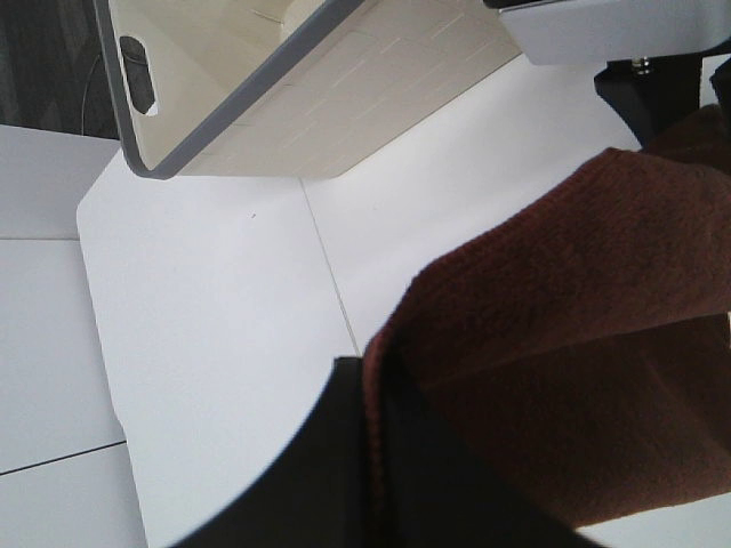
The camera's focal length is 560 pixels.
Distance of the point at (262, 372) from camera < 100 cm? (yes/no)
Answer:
Yes
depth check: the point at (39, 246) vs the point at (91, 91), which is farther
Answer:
point at (91, 91)
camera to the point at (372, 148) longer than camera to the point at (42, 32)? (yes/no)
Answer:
No
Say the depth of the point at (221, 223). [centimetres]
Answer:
75.2
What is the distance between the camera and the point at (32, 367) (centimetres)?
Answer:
92.5
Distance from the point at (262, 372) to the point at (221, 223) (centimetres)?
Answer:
20.5
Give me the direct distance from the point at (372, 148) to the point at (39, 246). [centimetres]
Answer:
77.4
